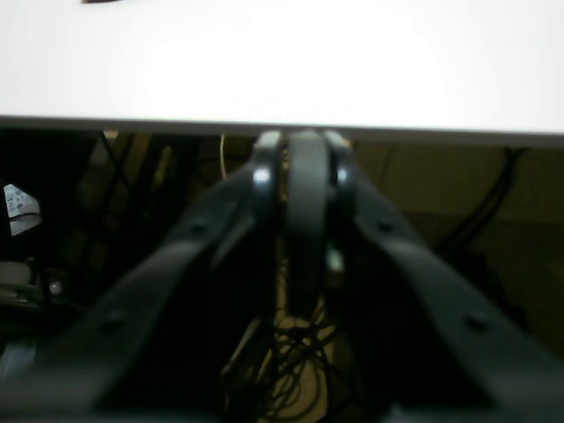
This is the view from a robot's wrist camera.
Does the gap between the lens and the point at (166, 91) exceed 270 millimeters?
Nope
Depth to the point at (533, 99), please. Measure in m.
0.130
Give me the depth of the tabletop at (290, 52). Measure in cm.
15.8
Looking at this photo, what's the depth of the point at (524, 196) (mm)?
948
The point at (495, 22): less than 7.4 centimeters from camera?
Nope
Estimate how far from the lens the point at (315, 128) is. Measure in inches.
5.5
